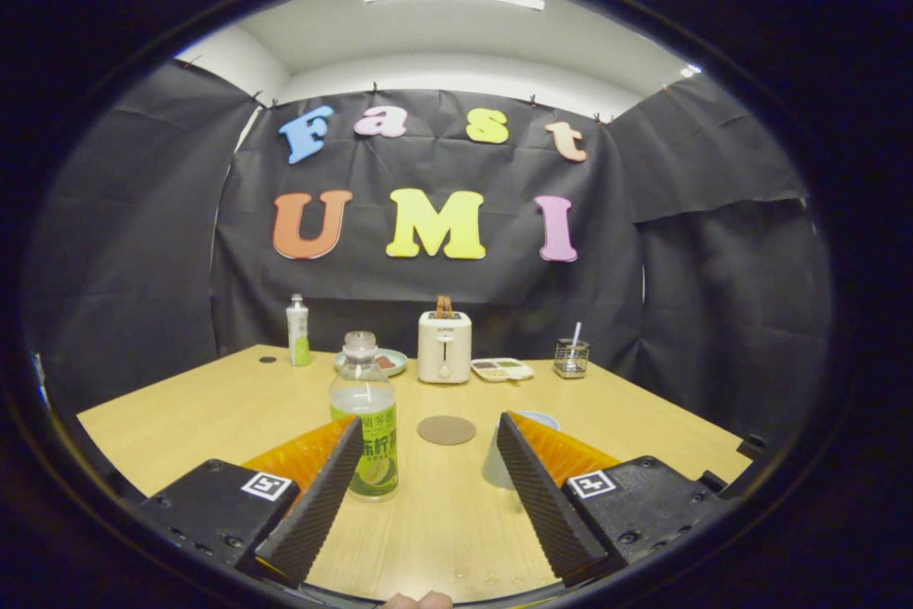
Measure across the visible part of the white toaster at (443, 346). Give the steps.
Actual size ≈ 11.7 cm
Edges: (418, 346), (470, 347)
Size in pixels = √((470 - 418)² + (347 - 346)²) = 52 px
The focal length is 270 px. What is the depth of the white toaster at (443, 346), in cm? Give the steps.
Distance = focal length × actual size / size in pixels = 270 × 11.7 / 52 = 60.8 cm
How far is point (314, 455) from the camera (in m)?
0.096
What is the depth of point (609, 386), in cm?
54.5
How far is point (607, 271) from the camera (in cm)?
91.8
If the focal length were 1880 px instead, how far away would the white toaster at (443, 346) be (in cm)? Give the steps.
Distance = focal length × actual size / size in pixels = 1880 × 11.7 / 52 = 423.0 cm
